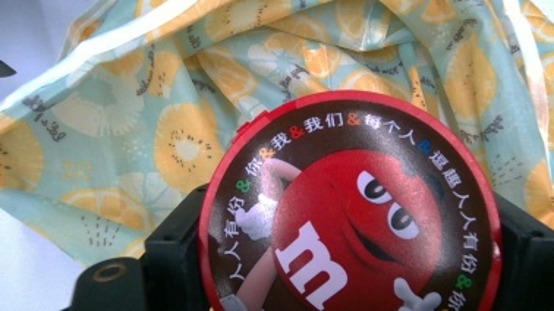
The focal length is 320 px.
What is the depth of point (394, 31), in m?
0.188
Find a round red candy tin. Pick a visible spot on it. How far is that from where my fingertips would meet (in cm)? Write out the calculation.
Where the fingertips would meet: at (335, 200), depth ≈ 11.2 cm
Round red candy tin: at (351, 226), depth ≈ 5.9 cm
Forward = object depth - fingertip depth = 5.9 - 11.2 = -5.3 cm
Right of the fingertips ≈ -0.1 cm
Down from the fingertips ≈ 0.1 cm
Distance = √(forward² + right² + down²) = √((-5.3)² + (-0.1)² + 0.1²) = 5.3 cm
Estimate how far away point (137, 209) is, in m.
0.158
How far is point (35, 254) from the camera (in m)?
0.176
